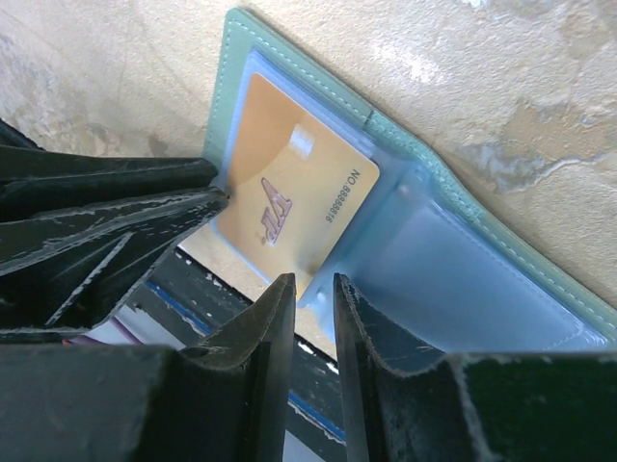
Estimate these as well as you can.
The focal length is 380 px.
**Question:** Suppose two copies of the card holder seen at x=431, y=259 slid sideways at the same speed in opposite directions. Which way, right or left, is the one that exits the photo last going?
[a] left
[b] right
**Answer:** [a]

**Question:** If air were blown at the card holder seen at x=431, y=259 from the photo's middle outward, which way would the card holder seen at x=431, y=259 be pushed, right or left?
[a] left
[b] right
**Answer:** [b]

